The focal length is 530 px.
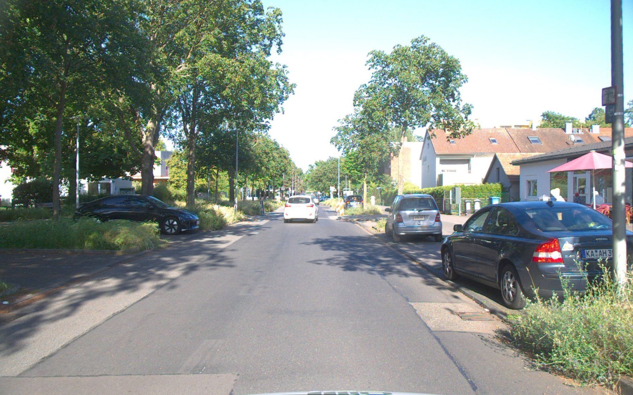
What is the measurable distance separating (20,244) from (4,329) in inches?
351

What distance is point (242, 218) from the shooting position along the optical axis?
34.0 metres

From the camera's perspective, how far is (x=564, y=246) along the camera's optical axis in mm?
6779

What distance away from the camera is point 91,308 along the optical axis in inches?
300

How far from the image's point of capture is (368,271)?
11.2 metres

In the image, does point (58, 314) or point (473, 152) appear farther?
point (473, 152)

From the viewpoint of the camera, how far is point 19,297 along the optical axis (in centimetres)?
840

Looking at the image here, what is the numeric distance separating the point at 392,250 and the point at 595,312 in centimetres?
1053

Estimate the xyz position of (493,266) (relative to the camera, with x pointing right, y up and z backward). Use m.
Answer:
(2.67, -1.07, -8.29)

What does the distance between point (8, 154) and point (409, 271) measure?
980 inches

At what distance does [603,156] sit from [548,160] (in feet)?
36.6

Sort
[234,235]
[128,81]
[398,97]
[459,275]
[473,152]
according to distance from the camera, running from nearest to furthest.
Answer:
[459,275]
[128,81]
[234,235]
[398,97]
[473,152]

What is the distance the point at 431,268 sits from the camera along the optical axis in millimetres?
11823

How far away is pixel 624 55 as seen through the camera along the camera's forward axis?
608cm

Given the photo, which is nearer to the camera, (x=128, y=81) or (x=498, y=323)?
(x=498, y=323)

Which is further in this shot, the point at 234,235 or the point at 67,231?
the point at 234,235

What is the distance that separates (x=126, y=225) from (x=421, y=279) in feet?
33.8

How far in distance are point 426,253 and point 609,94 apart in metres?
8.71

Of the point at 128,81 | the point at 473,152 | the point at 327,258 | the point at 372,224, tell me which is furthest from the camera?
the point at 473,152

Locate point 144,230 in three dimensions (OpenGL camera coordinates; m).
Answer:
(-5.18, -1.00, -15.59)

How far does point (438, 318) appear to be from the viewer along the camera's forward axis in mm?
7195

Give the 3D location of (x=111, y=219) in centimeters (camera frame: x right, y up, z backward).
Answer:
(-661, -75, -1675)

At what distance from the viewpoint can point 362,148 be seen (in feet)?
135
